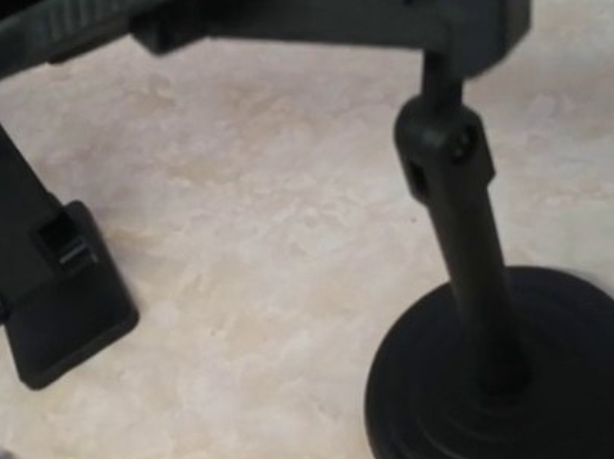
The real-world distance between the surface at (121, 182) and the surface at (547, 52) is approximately 26.0 centimetres.
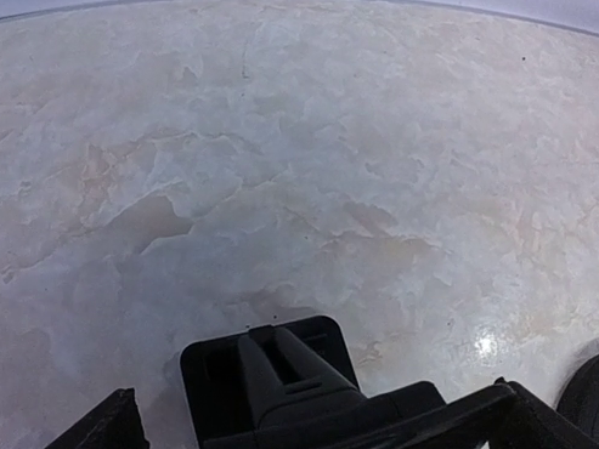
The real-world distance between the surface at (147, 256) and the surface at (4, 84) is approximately 17.3 centimetres.
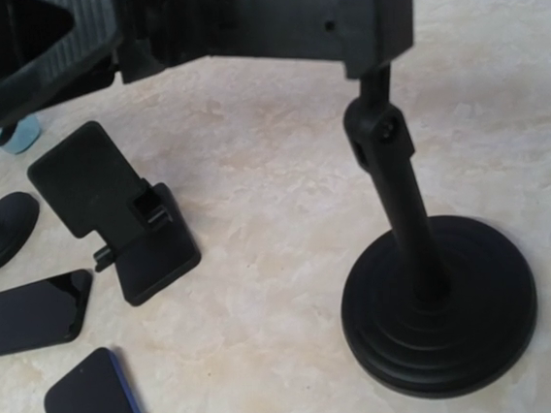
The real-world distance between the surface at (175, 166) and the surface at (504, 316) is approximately 33.5 centimetres.
